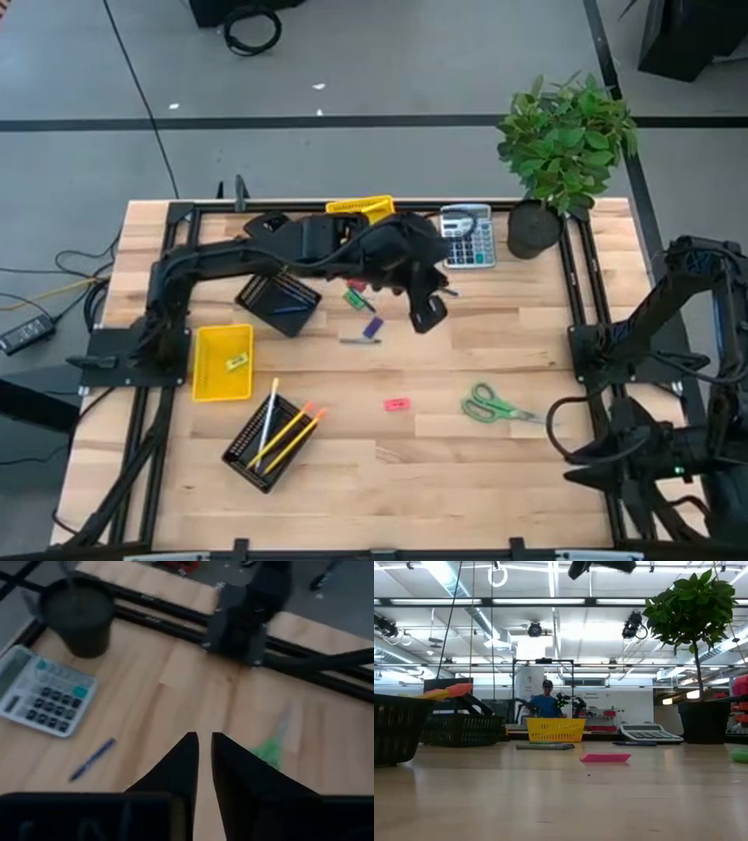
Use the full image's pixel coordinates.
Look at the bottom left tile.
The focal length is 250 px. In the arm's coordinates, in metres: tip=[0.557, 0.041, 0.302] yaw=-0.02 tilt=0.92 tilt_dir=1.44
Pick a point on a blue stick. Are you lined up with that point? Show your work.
Blue stick: pixel (92, 758)
Where the gripper would land if lowered vertically: (164, 827)
Offset right in the image ~ -0.115 m
Offset up in the image ~ 0.094 m
Image right, in the arm's axes = (cos(yaw), sin(yaw)) = (cos(-0.02), sin(-0.02)) = (1.000, -0.020)
Image up, in the arm's axes = (-sin(yaw), cos(yaw)) = (0.020, 1.000)
Move = offset right * image right + offset up * image up = -0.115 * (1.000, -0.020) + 0.094 * (0.020, 1.000) = (-0.113, 0.096) m
Target = tip + move = (0.557, 0.041) + (-0.113, 0.096) = (0.444, 0.137) m
Distance to move = sqrt((-0.113)**2 + 0.096**2) = 0.148 m
Lined up (within 0.02 m)? 0.148 >= 0.02, so no
